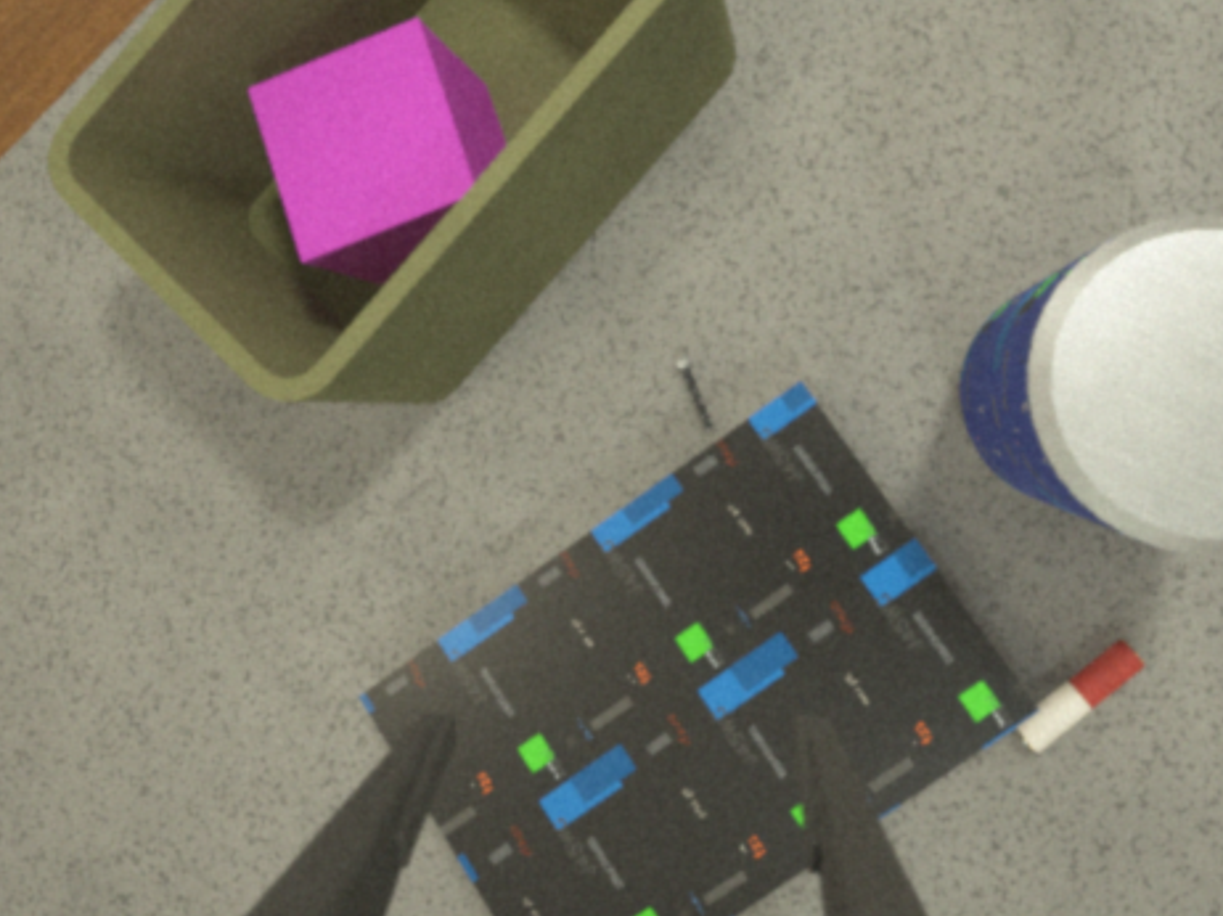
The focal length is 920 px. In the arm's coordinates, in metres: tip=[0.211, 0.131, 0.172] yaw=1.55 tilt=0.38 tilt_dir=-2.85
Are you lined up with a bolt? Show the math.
Bolt: at (694, 393)
Where the gripper would land: (743, 534)
Offset right in the picture ~ -0.018 m
Offset up in the picture ~ 0.046 m
Picture right, in the arm's axes = (cos(yaw), sin(yaw)) = (cos(1.55), sin(1.55)) = (0.021, 1.000)
Picture up, in the arm's axes = (-sin(yaw), cos(yaw)) = (-1.000, 0.021)
Move = offset right * picture right + offset up * picture up = -0.018 * (0.021, 1.000) + 0.046 * (-1.000, 0.021) = (-0.046, -0.017) m
Target = tip + move = (0.211, 0.131) + (-0.046, -0.017) = (0.165, 0.114) m
Length of the move = sqrt((-0.046)**2 + (-0.017)**2) = 0.049 m
Lined up (within 0.02 m)? 0.049 >= 0.02, so no
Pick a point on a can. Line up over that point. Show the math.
Can: at (1184, 387)
Where the gripper would land: (743, 534)
Offset right in the picture ~ 0.101 m
Offset up in the picture ~ 0.045 m
Picture right, in the arm's axes = (cos(yaw), sin(yaw)) = (cos(1.55), sin(1.55)) = (0.021, 1.000)
Picture up, in the arm's axes = (-sin(yaw), cos(yaw)) = (-1.000, 0.021)
Move = offset right * picture right + offset up * picture up = 0.101 * (0.021, 1.000) + 0.045 * (-1.000, 0.021) = (-0.043, 0.102) m
Target = tip + move = (0.211, 0.131) + (-0.043, 0.102) = (0.168, 0.233) m
Length of the move = sqrt((-0.043)**2 + 0.102**2) = 0.111 m
Already lined up (within 0.02 m)? 0.111 >= 0.02, so no
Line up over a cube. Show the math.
Cube: at (377, 146)
Where the gripper would land: (743, 534)
Offset right in the picture ~ -0.107 m
Offset up in the picture ~ 0.117 m
Picture right, in the arm's axes = (cos(yaw), sin(yaw)) = (cos(1.55), sin(1.55)) = (0.021, 1.000)
Picture up, in the arm's axes = (-sin(yaw), cos(yaw)) = (-1.000, 0.021)
Move = offset right * picture right + offset up * picture up = -0.107 * (0.021, 1.000) + 0.117 * (-1.000, 0.021) = (-0.119, -0.105) m
Target = tip + move = (0.211, 0.131) + (-0.119, -0.105) = (0.092, 0.026) m
Length of the move = sqrt((-0.119)**2 + (-0.105)**2) = 0.159 m
Already lined up (within 0.02 m)? 0.159 >= 0.02, so no
